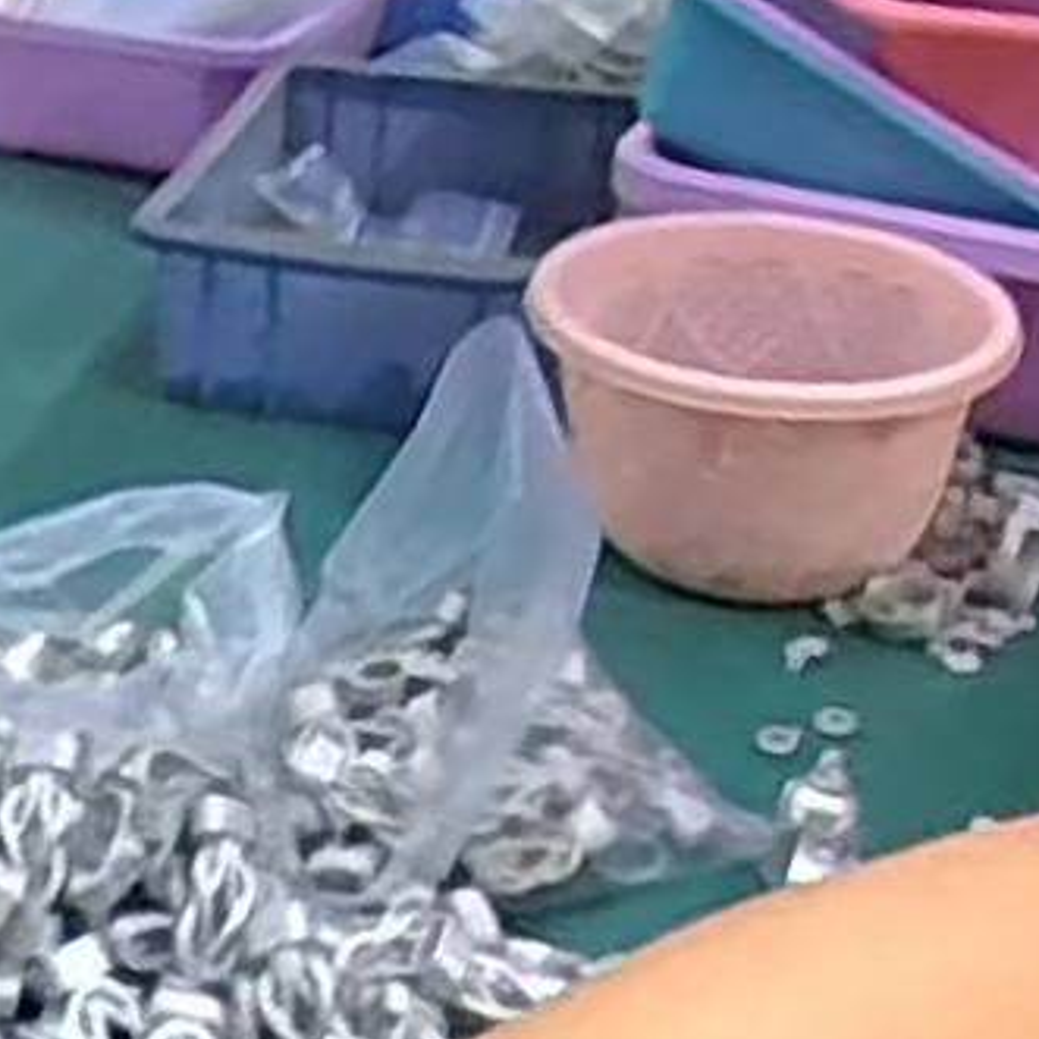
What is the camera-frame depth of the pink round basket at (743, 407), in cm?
73.8
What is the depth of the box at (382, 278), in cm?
91.2
